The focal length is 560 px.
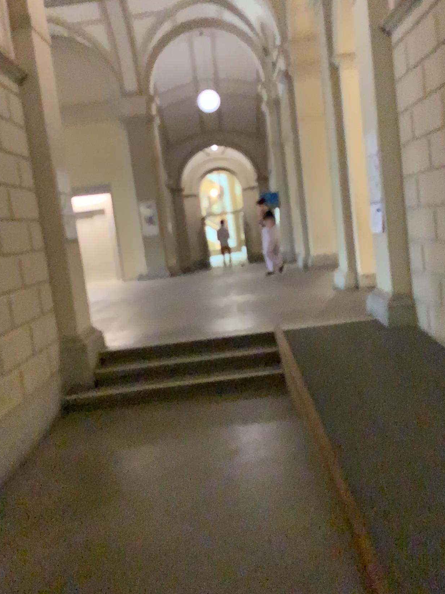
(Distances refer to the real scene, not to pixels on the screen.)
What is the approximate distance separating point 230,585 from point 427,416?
5.57 feet

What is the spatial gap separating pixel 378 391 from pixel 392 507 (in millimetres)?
1365

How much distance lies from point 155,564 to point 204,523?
14.5 inches

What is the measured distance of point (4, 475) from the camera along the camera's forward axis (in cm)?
376

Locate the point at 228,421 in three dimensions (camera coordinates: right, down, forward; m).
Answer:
(0.04, 0.96, 4.36)

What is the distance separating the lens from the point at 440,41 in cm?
385

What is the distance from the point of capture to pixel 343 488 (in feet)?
9.13

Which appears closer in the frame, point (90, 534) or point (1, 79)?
point (90, 534)

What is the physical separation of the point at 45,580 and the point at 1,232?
8.56ft

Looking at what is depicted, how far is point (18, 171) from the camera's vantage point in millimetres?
4724

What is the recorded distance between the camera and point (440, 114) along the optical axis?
4034 millimetres

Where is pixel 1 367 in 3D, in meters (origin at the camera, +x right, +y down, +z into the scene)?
(-1.56, 0.50, 4.01)

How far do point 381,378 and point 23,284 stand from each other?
9.66ft

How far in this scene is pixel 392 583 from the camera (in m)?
2.16

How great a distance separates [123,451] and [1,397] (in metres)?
0.92

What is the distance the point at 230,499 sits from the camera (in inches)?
122

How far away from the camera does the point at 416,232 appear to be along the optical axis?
4.78 metres

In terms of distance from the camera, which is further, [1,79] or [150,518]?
[1,79]

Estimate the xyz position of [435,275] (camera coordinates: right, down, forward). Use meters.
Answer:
(1.75, -0.17, 4.58)

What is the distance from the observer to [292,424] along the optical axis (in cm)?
413
